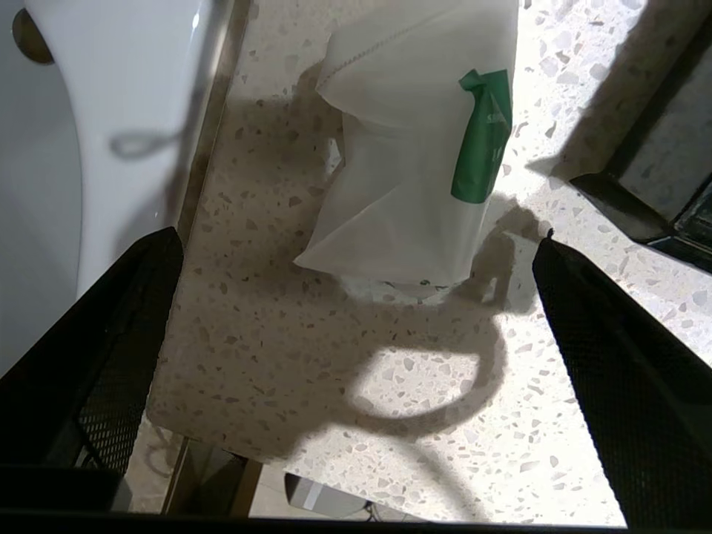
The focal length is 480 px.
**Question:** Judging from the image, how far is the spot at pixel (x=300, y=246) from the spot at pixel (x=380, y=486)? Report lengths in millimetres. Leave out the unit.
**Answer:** 107

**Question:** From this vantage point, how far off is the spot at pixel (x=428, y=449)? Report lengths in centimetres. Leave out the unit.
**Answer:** 18.6

